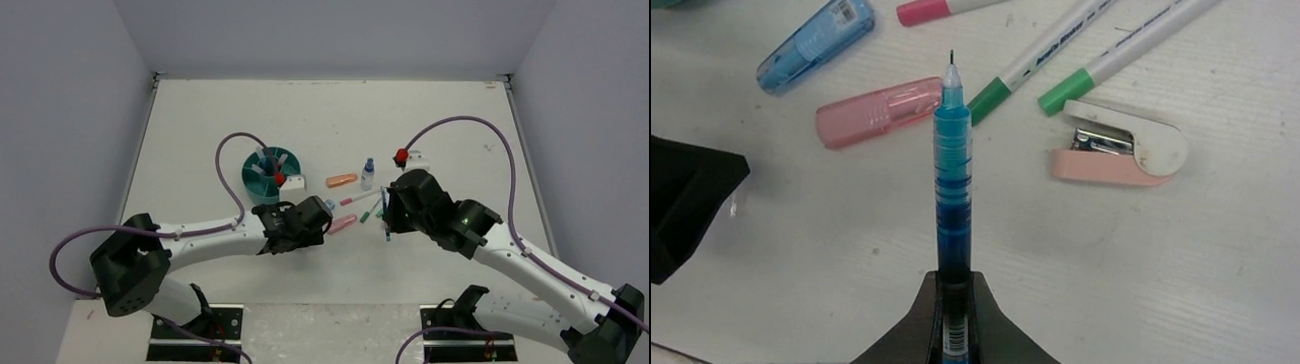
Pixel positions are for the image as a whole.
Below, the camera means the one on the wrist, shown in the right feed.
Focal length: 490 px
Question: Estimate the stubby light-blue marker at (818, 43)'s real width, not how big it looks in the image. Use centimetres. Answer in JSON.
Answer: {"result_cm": 2.5}

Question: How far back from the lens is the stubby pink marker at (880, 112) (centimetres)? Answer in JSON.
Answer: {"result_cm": 28.7}

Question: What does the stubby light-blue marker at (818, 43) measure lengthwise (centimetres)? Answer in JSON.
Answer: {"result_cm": 8.6}

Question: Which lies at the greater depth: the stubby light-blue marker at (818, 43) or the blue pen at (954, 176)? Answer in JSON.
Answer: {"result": "stubby light-blue marker"}

